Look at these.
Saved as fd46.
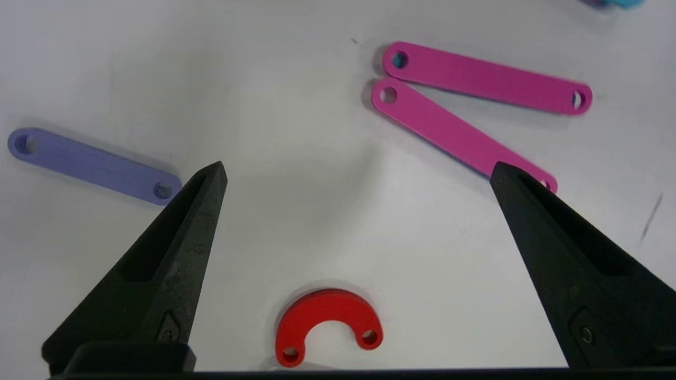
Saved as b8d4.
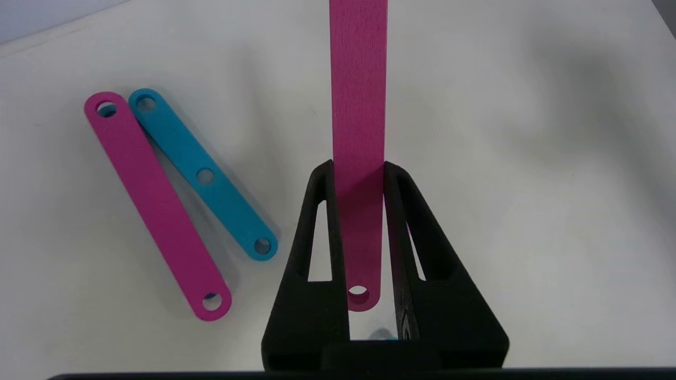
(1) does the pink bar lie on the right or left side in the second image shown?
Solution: left
